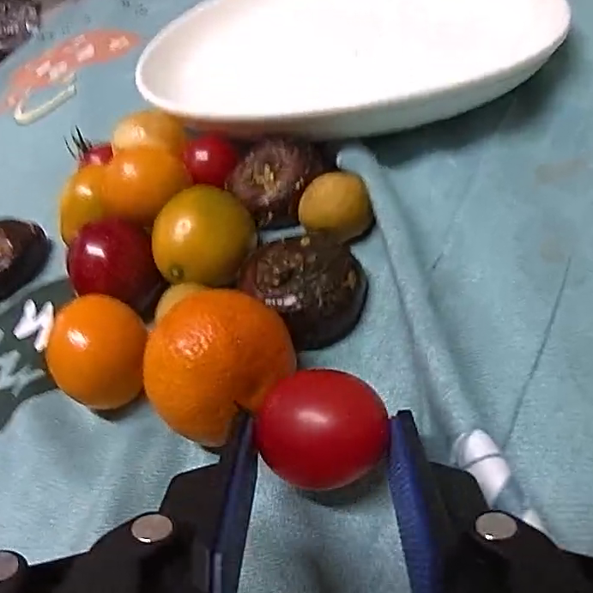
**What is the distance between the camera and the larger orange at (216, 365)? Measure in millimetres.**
132 mm.

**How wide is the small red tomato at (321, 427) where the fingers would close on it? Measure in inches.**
1.2 in.

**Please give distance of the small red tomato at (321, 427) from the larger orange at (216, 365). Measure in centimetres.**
3.4 cm.

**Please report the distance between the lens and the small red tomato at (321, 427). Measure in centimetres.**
11.4 cm.

